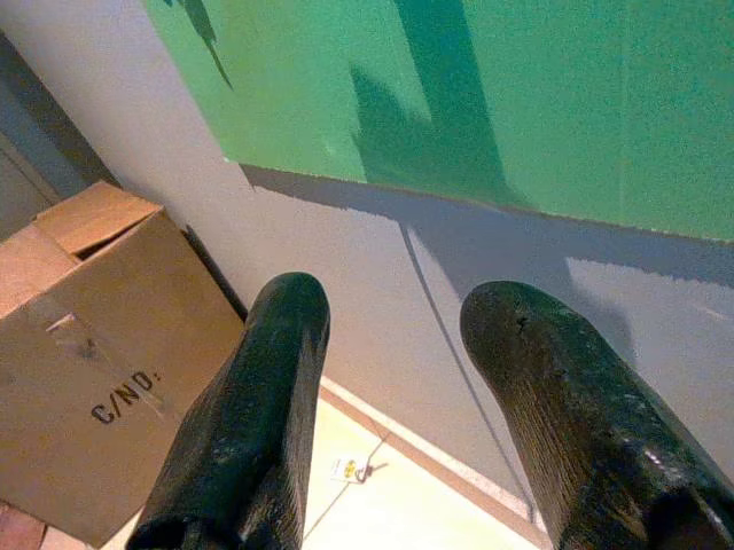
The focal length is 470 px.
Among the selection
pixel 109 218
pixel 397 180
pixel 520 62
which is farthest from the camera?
pixel 109 218

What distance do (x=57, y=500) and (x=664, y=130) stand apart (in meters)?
1.08

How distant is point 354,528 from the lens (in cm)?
79.4

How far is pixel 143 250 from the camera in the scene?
83.1 centimetres

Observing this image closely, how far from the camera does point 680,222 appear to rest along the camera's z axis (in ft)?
0.68

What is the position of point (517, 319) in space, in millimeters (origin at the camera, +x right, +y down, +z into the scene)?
(28, 8, 81)

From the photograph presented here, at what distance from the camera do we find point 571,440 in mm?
63

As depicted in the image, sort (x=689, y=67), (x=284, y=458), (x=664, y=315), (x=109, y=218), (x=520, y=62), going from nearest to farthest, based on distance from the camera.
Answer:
(x=284, y=458)
(x=689, y=67)
(x=520, y=62)
(x=664, y=315)
(x=109, y=218)

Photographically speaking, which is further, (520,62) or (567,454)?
(520,62)

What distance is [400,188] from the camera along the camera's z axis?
334mm

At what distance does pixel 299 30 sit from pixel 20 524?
3.924 ft

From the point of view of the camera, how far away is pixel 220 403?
62 mm

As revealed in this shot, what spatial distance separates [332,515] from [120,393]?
17.97 inches

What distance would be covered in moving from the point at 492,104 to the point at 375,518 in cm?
76.2

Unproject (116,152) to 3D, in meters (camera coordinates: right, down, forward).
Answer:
(-0.482, -0.235, 0.897)

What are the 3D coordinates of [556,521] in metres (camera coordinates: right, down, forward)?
(0.031, 0.039, 0.071)

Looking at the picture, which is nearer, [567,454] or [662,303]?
[567,454]

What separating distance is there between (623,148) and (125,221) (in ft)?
2.72

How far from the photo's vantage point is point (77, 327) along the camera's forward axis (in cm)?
79.6

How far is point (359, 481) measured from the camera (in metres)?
0.84

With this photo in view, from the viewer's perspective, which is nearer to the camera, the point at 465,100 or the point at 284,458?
the point at 284,458

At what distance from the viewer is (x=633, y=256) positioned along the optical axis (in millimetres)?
242

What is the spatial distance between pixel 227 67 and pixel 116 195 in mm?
670
